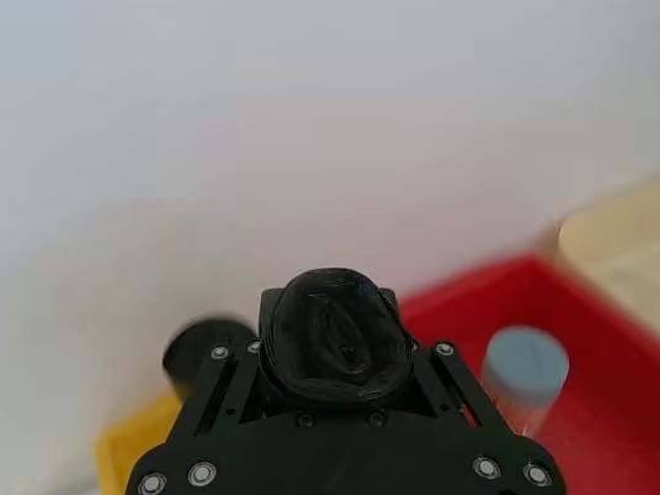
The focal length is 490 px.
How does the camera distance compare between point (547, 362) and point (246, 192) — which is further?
point (547, 362)

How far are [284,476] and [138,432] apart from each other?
0.249 meters

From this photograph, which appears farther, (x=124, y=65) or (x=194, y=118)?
(x=194, y=118)

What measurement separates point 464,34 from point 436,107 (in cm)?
4.4

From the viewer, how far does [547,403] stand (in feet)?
1.041

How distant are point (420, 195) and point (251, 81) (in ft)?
0.495

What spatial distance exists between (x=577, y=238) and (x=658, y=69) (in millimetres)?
150

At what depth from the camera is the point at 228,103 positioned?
24.8cm

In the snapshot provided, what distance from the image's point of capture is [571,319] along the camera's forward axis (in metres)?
0.403

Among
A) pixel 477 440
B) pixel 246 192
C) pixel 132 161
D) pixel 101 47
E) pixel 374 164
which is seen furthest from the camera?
pixel 374 164

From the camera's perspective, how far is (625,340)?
1.184 feet

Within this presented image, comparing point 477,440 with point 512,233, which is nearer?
point 477,440

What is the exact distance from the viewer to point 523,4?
305mm

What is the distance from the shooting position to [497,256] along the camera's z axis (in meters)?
0.429

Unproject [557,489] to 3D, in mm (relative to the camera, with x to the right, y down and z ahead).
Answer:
(49, 52, 104)

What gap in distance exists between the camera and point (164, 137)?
240 mm

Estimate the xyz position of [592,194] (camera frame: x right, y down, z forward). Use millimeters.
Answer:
(239, -48, 452)

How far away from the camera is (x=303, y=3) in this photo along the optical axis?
0.241m

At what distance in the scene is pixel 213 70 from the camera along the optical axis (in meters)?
0.236

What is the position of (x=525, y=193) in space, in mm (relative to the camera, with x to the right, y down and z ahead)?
(159, -44, 403)

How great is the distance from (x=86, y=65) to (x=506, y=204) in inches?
12.39

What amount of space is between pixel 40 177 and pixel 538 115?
327mm

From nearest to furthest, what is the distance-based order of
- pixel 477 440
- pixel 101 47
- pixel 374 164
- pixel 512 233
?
pixel 477 440 → pixel 101 47 → pixel 374 164 → pixel 512 233
